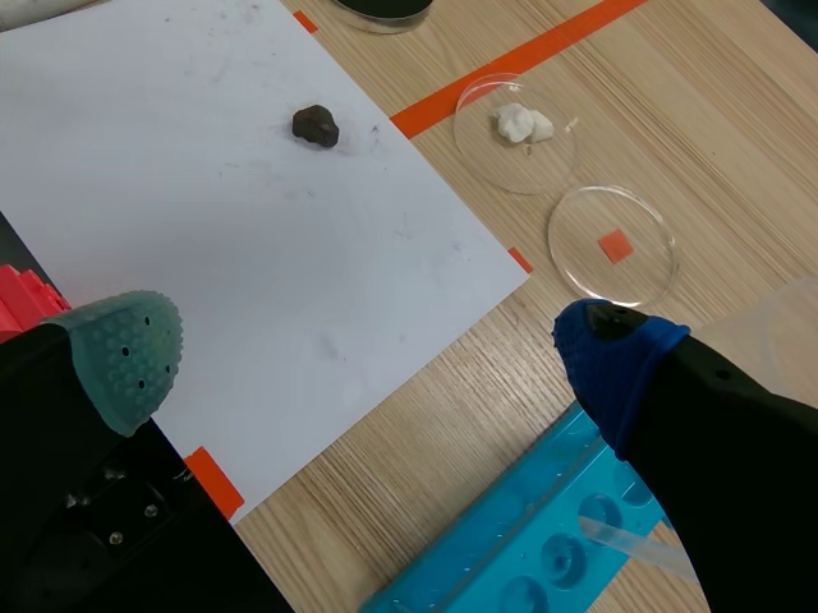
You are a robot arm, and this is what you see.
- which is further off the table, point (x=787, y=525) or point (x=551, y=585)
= point (x=787, y=525)
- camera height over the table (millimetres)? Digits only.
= 265
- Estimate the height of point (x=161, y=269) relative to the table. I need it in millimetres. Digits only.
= 0
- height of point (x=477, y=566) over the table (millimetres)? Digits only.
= 20
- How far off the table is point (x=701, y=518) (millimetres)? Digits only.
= 193
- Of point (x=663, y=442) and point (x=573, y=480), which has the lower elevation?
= point (x=573, y=480)
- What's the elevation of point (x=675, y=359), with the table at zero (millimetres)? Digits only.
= 195
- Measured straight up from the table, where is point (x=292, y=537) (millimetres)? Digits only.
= 0
